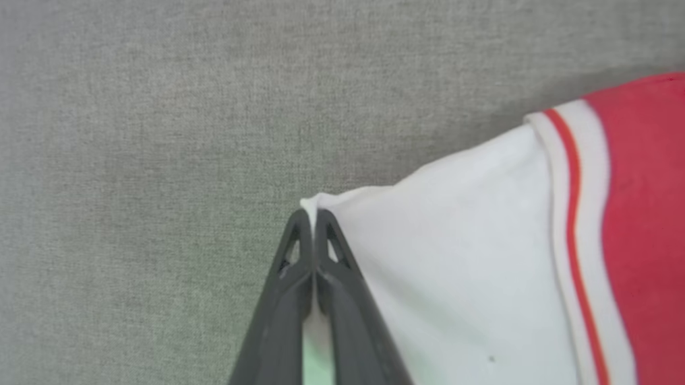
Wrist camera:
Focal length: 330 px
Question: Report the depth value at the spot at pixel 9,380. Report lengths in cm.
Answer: Roughly 14.7 centimeters.

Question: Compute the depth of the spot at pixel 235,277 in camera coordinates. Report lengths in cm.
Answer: Roughly 13.8 centimeters from the viewpoint.

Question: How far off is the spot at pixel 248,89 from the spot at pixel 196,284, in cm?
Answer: Around 8.6 centimeters.

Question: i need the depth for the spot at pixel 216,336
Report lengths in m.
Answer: 0.140 meters from the camera.

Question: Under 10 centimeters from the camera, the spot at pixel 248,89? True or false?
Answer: false

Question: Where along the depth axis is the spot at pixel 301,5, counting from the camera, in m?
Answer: 0.135 meters, roughly.

